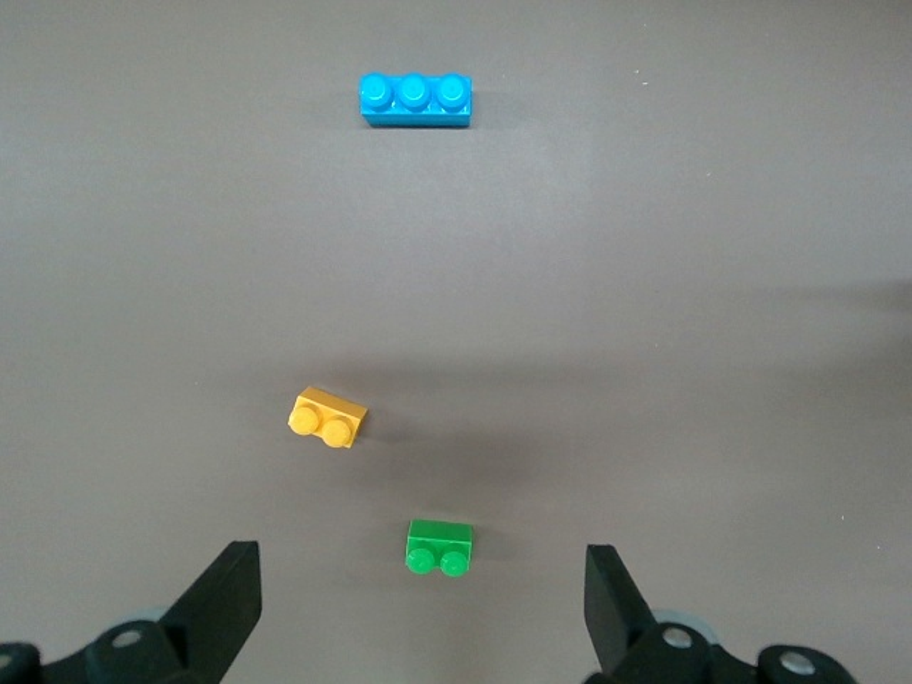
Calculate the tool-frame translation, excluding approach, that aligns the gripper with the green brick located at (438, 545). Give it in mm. left 12 and down 159
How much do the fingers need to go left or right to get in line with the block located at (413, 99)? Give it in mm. left 29
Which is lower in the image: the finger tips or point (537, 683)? point (537, 683)
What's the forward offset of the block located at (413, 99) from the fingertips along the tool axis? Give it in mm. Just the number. 314
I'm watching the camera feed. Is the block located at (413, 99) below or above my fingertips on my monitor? above
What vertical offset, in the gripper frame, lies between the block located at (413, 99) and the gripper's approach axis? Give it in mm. up 242
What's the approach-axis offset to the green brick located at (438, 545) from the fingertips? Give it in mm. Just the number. 355
